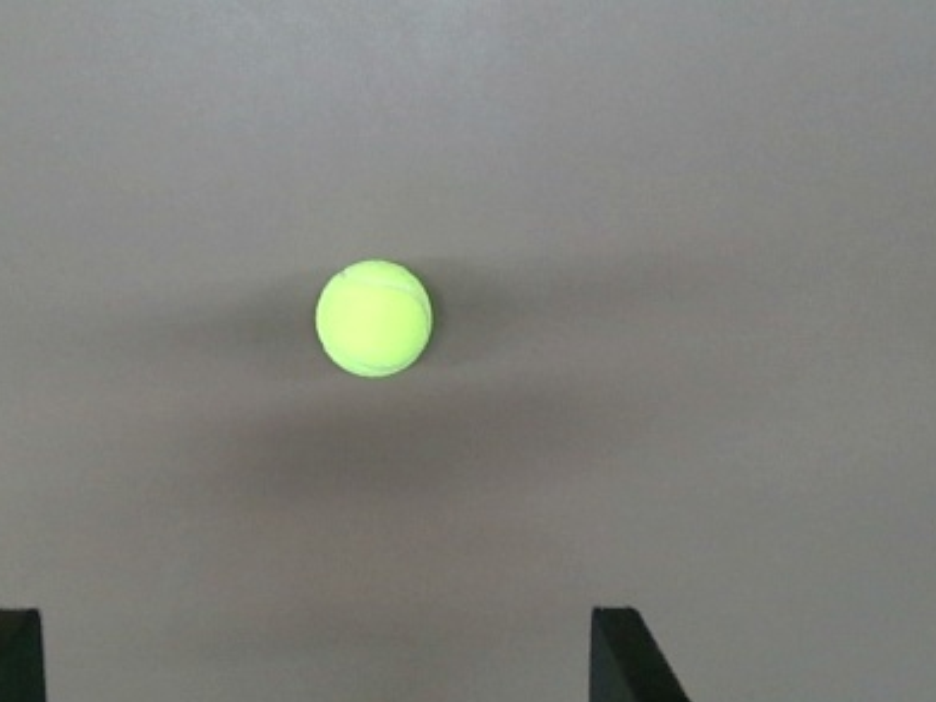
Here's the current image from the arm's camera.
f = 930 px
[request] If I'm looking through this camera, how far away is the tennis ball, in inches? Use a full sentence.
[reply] Along the camera's viewing axis, the tennis ball is 18.9 in out.
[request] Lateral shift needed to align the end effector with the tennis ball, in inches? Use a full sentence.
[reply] To be in line with the tennis ball, the fingertips should slide 0.4 in to the right.
